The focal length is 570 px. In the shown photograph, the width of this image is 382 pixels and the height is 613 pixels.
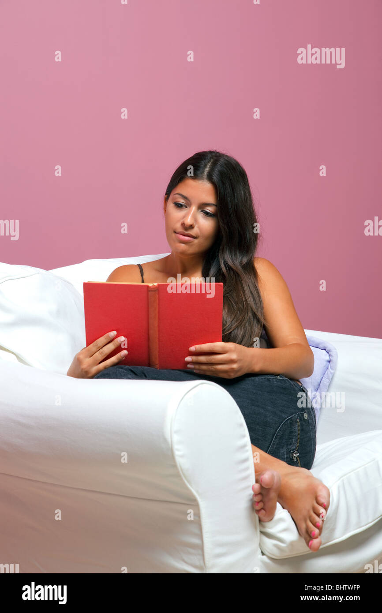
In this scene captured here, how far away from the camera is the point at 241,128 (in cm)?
278

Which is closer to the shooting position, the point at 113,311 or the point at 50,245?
the point at 113,311

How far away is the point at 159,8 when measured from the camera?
2543 mm

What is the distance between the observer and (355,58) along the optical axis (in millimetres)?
2973

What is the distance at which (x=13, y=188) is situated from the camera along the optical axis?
2.36 metres

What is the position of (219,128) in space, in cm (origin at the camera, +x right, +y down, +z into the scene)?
(13, -84, 272)

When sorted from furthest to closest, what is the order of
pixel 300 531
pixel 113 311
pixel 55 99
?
pixel 55 99 > pixel 113 311 > pixel 300 531

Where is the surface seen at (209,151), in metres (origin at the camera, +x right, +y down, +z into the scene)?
(0.05, -0.43, 1.59)

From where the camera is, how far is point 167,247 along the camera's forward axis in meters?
2.65

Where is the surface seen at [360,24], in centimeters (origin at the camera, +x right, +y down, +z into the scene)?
(87, -145, 294)

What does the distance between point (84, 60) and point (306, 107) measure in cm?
114

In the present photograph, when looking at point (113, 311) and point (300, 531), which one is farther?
point (113, 311)

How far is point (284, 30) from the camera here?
2.80 meters

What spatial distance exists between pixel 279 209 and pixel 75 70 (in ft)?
3.86

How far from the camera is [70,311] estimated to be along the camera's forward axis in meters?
1.49

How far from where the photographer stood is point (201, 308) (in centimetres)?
118

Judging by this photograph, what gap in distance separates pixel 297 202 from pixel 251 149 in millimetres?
368

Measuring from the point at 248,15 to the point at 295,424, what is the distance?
2226 mm

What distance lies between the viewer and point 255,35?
276cm

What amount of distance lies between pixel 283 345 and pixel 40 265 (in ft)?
4.46

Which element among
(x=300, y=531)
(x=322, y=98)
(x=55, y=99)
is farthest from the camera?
(x=322, y=98)

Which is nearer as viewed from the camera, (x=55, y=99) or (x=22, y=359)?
(x=22, y=359)

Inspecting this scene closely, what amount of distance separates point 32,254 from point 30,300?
1086 millimetres
